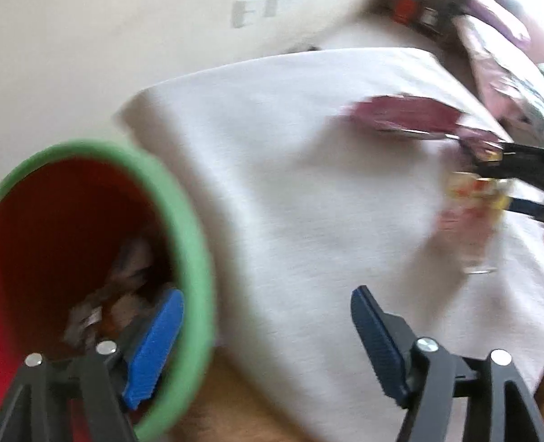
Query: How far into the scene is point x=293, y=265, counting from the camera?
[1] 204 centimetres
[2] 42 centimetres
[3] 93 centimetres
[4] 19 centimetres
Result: 4
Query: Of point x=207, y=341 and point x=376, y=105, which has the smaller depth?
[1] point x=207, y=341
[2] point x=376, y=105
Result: 1
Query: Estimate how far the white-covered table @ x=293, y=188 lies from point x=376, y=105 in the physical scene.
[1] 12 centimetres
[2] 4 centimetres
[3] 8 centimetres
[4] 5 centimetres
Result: 1
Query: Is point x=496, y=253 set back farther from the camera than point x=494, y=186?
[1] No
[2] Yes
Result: 2
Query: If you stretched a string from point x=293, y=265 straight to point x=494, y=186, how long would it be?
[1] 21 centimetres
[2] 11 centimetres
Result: 1
